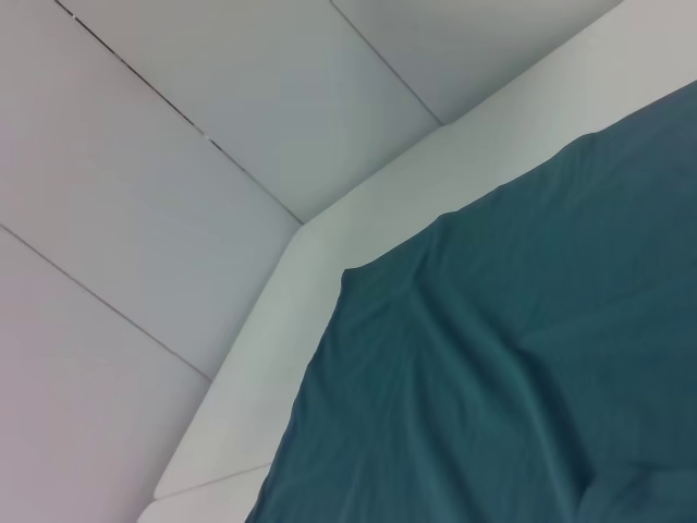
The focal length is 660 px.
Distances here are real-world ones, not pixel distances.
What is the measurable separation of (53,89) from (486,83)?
0.69 m

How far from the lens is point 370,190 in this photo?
3.777 feet

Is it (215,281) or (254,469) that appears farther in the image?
(215,281)

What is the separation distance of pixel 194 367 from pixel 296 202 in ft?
1.29

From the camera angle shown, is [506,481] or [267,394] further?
[267,394]

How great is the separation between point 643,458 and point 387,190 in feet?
2.50

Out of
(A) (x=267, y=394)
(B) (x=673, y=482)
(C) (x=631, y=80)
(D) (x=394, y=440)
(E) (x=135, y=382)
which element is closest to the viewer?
(B) (x=673, y=482)

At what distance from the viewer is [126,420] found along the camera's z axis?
100.9cm

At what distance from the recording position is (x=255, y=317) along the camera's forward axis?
1167 millimetres

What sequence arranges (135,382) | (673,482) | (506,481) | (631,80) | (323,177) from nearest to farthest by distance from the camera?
(673,482), (506,481), (631,80), (135,382), (323,177)

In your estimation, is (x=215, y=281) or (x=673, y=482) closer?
(x=673, y=482)

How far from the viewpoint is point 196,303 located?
45.23 inches

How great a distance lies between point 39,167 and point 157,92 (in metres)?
0.27

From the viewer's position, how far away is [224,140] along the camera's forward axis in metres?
1.24

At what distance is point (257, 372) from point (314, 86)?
48.3 centimetres

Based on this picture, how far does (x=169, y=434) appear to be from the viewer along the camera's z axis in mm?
1046

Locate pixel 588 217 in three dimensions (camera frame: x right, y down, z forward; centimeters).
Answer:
(19.7, -4.0, 55.9)

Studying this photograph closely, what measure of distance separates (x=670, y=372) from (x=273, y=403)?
0.54 meters

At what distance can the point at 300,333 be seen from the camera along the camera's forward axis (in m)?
0.93

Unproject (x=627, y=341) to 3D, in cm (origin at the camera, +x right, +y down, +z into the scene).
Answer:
(17.6, 4.9, 42.7)

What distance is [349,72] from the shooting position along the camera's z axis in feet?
3.51

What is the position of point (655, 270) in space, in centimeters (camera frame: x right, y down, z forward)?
(20.4, 0.4, 45.2)

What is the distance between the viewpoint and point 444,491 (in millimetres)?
465
